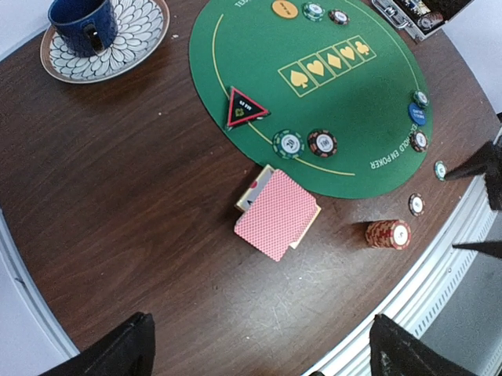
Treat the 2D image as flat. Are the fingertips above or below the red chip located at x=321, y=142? below
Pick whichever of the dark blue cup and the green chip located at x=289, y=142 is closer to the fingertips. green chip
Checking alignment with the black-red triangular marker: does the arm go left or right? left
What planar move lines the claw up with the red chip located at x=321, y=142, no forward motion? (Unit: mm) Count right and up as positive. [86, 6]
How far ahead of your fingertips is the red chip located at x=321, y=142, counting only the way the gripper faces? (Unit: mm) 297
